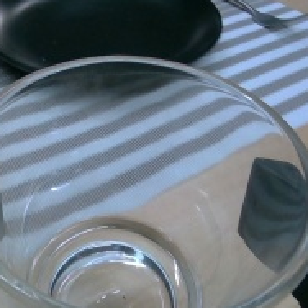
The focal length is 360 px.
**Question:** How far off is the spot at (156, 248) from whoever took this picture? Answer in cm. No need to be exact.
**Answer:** about 15 centimetres

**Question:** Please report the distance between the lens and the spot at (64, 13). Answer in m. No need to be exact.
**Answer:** about 0.34 metres

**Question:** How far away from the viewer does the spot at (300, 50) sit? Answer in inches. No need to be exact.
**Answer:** about 14 inches

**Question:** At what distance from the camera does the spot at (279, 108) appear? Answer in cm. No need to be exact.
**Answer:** about 29 centimetres

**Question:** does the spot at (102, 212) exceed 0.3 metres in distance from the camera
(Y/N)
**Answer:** N

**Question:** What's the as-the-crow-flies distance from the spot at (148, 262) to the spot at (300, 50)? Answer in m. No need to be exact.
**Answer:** about 0.29 metres

